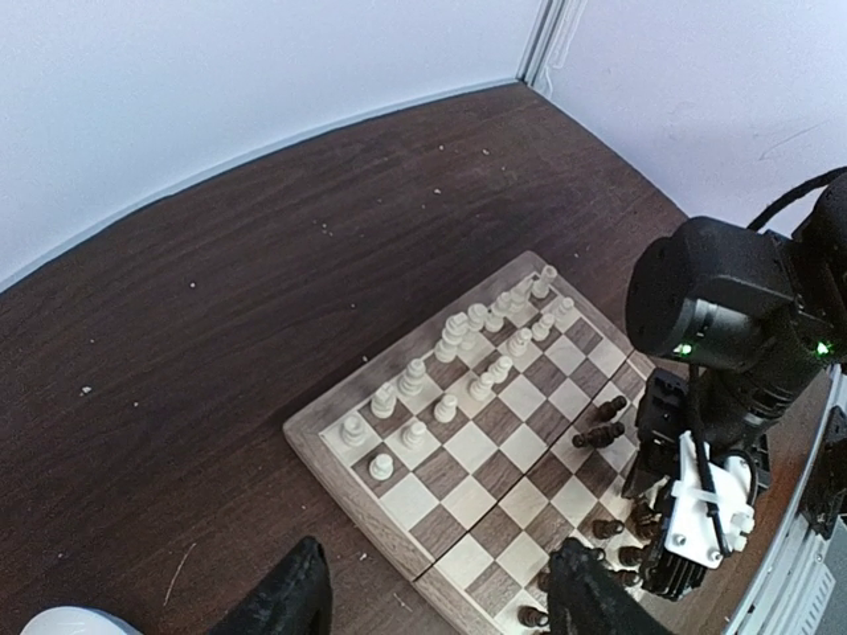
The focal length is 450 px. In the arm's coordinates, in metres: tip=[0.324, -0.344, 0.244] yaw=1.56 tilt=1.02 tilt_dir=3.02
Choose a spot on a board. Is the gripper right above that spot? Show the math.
Board: pixel (474, 506)
Spot straight below the gripper: (379, 579)
Gap right in the image ≈ 0.062 m
Gap up in the image ≈ 0.054 m
Image right, in the arm's axes = (cos(yaw), sin(yaw)) = (cos(1.56), sin(1.56)) = (0.011, 1.000)
Image up, in the arm's axes = (-sin(yaw), cos(yaw)) = (-1.000, 0.011)
Move = gap right × image right + gap up × image up = 0.062 × (0.011, 1.000) + 0.054 × (-1.000, 0.011) = (-0.053, 0.063) m
Goal = tip + move = (0.324, -0.344) + (-0.053, 0.063) = (0.271, -0.281) m
Length of the move = √((-0.053)² + 0.063²) = 0.082 m
Lined up (within 0.02 m)? 0.082 ≥ 0.02, so no
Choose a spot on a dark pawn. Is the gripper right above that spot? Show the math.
Dark pawn: pixel (598, 437)
Spot straight below the gripper: (379, 579)
Gap right in the image ≈ 0.162 m
Gap up in the image ≈ 0.106 m
Image right, in the arm's axes = (cos(yaw), sin(yaw)) = (cos(1.56), sin(1.56)) = (0.011, 1.000)
Image up, in the arm's axes = (-sin(yaw), cos(yaw)) = (-1.000, 0.011)
Move = gap right × image right + gap up × image up = 0.162 × (0.011, 1.000) + 0.106 × (-1.000, 0.011) = (-0.104, 0.163) m
Goal = tip + move = (0.324, -0.344) + (-0.104, 0.163) = (0.220, -0.181) m
Length of the move = √((-0.104)² + 0.163²) = 0.193 m
Lined up (within 0.02 m)? 0.193 ≥ 0.02, so no
